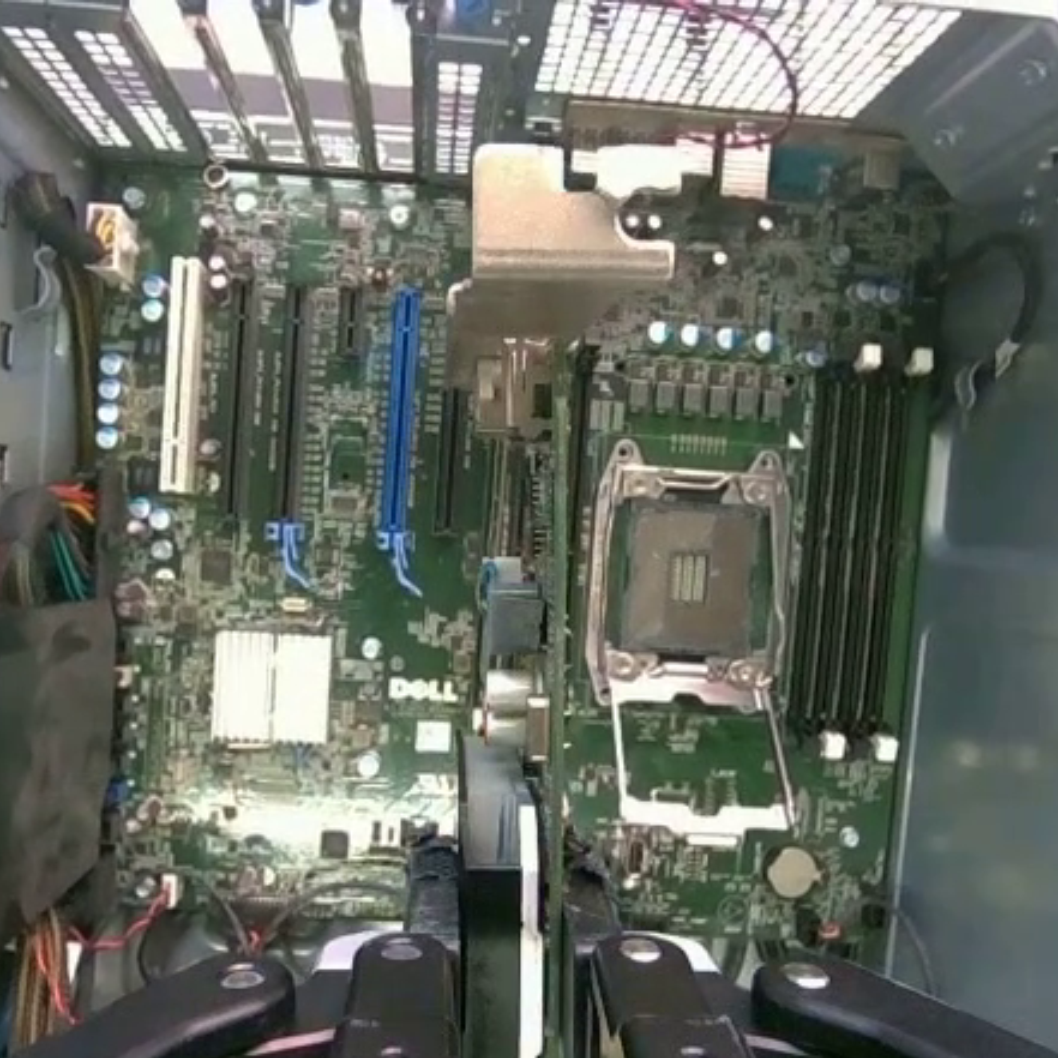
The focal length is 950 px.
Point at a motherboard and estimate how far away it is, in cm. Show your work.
Position in the image: (332, 514)
Opposite edges: (131, 511), (912, 568)
Span in the image = √((912 − 131)² + (568 − 511)²) = 783 px
Physical span ≈ 30.1 cm
Depth = focal length × physical span ÷ span in the image = 950 × 30.1 ÷ 783 = 36.5 cm
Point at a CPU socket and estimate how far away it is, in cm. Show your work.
Position in the image: (689, 540)
Opposite edges: (681, 696), (694, 471)
Span in the image = √((694 − 681)² + (696 − 471)²) = 225 px
Physical span ≈ 8.6 cm
Depth = focal length × physical span ÷ span in the image = 950 × 8.6 ÷ 225 = 36.3 cm
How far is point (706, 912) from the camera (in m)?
0.38
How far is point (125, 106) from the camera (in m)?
0.31
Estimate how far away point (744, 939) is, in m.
0.38
